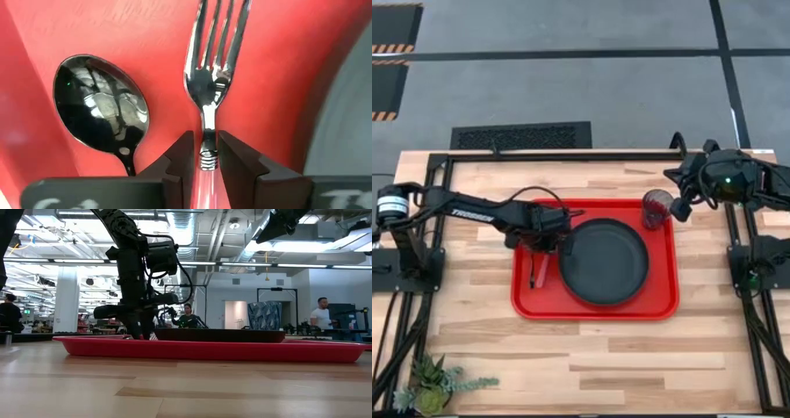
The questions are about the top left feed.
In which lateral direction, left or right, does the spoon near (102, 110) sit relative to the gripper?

Looks like left.

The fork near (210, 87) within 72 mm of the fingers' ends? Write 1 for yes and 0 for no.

1

